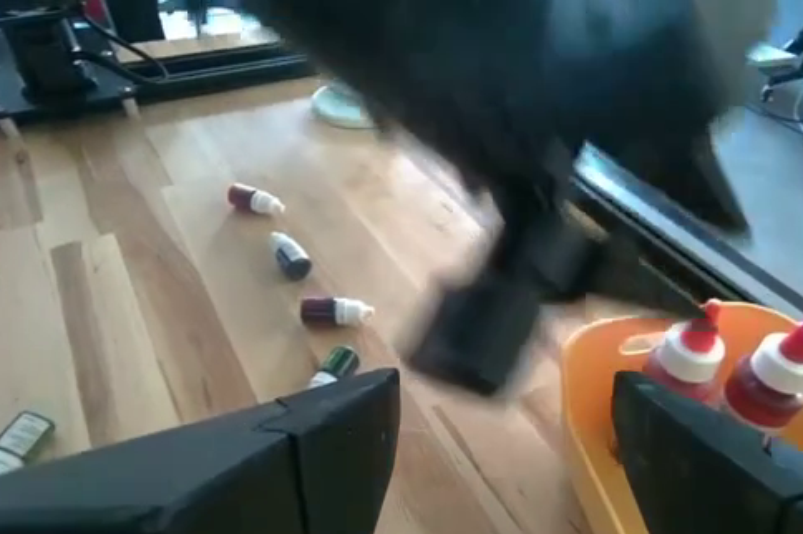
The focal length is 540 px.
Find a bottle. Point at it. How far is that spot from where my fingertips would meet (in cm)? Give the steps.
Where the fingertips would meet: pixel (515, 391), depth ≈ 10.9 cm
Bottle: pixel (682, 364), depth ≈ 25.1 cm
Forward = object depth - fingertip depth = 25.1 - 10.9 = 14.2 cm
Right of the fingertips ≈ 9.2 cm
Down from the fingertips ≈ 1.2 cm
Distance = √(forward² + right² + down²) = √(14.2² + 9.2² + 1.2²) = 17.0 cm
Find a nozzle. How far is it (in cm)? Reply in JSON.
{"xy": [802, 342], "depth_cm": 24.4}
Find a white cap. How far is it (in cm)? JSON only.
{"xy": [790, 375], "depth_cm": 24.9}
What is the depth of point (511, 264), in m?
0.165
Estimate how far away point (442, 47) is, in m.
0.146
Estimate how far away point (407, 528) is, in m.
0.278
